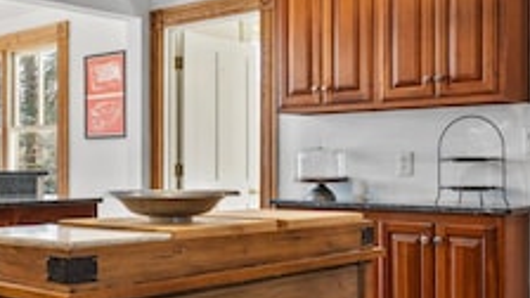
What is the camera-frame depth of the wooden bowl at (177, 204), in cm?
226.6
